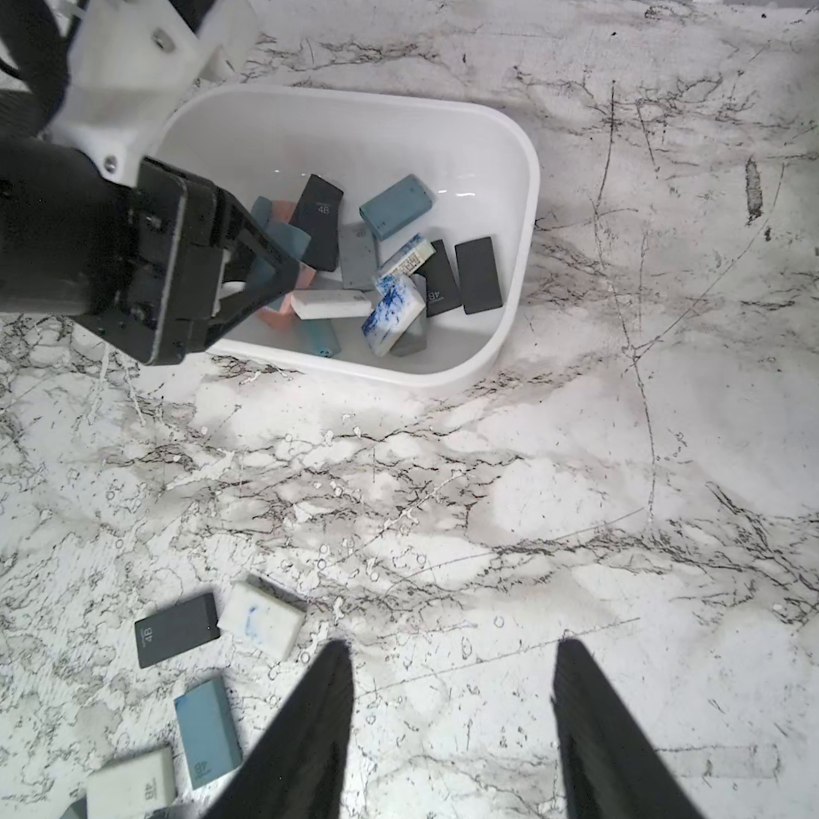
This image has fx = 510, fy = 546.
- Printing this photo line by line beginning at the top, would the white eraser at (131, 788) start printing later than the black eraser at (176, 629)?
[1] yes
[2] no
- [1] yes
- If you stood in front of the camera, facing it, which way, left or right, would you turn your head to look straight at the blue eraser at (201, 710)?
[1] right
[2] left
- [1] right
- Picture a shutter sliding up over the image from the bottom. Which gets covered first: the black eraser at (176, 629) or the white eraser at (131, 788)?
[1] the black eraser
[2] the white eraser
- [2] the white eraser
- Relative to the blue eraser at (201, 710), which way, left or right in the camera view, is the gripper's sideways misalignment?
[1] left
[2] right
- [2] right
